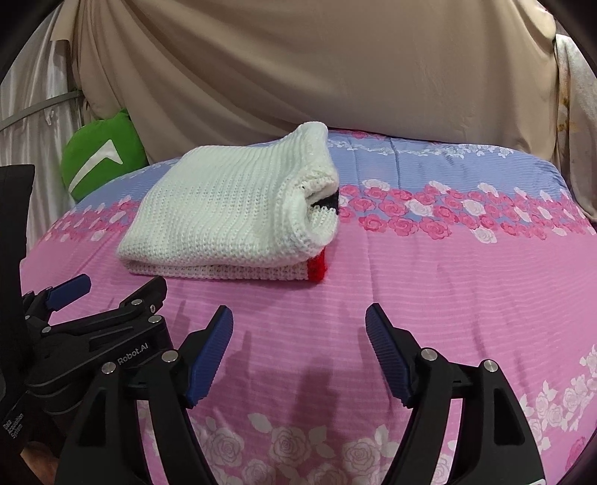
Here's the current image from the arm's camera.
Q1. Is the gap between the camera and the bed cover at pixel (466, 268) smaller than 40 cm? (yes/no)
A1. Yes.

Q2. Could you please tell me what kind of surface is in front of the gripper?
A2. A floral fabric-covered surface

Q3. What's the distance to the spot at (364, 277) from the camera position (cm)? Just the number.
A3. 17.9

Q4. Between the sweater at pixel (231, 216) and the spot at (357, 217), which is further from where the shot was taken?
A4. spot at (357, 217)

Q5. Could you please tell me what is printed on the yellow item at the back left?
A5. It's green, with a white angular mark.

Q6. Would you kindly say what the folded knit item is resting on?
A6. The folded knit item is on a pink and blue cloth with a flower pattern.

